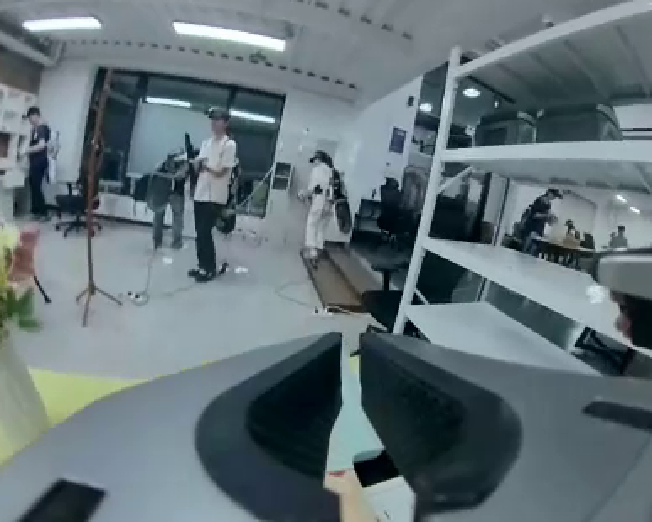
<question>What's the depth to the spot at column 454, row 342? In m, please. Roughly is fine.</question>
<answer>About 1.03 m.</answer>
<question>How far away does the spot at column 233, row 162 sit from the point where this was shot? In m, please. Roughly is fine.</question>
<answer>About 2.31 m.</answer>
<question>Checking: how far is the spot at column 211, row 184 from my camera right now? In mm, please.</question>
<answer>About 2319 mm.</answer>
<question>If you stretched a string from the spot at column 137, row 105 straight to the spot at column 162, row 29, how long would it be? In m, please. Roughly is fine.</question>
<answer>About 1.49 m.</answer>
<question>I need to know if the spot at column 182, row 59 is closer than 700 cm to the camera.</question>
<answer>Yes.</answer>
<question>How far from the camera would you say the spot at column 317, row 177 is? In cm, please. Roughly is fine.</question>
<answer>About 311 cm.</answer>
